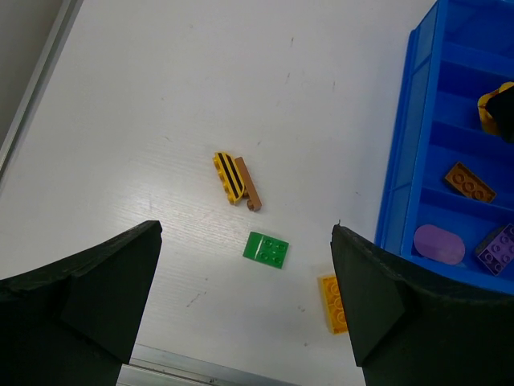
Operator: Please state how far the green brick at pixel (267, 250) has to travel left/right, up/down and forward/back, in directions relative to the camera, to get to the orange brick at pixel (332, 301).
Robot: right 0.074 m, down 0.057 m and back 0.007 m
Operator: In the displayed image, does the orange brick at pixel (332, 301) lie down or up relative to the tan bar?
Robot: down
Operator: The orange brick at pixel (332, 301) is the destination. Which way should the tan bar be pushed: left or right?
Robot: right
